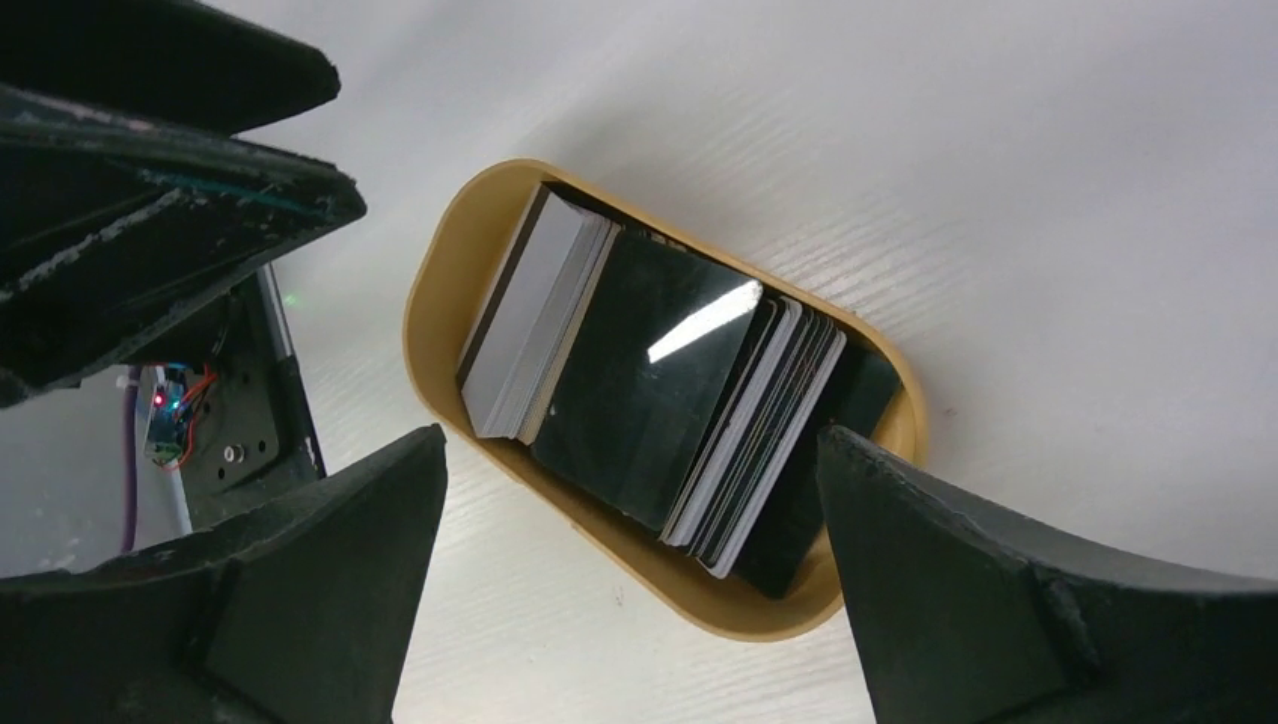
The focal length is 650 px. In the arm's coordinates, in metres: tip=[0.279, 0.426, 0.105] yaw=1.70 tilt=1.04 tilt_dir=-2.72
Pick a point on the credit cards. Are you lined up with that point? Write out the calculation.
Credit cards: pixel (648, 377)
Where the gripper would land if lowered straight down: (714, 433)
Gap right in the picture: about -0.019 m
Gap up in the picture: about 0.018 m
Picture right, in the arm's axes = (cos(yaw), sin(yaw)) = (cos(1.70), sin(1.70)) = (-0.129, 0.992)
Picture up, in the arm's axes = (-sin(yaw), cos(yaw)) = (-0.992, -0.129)
Move = gap right * picture right + gap up * picture up = -0.019 * (-0.129, 0.992) + 0.018 * (-0.992, -0.129) = (-0.015, -0.021) m
Target = tip + move = (0.279, 0.426) + (-0.015, -0.021) = (0.264, 0.405) m
Length of the move = sqrt((-0.015)^2 + (-0.021)^2) = 0.026 m
Lined up (within 0.02 m)? 0.026 >= 0.02, so no
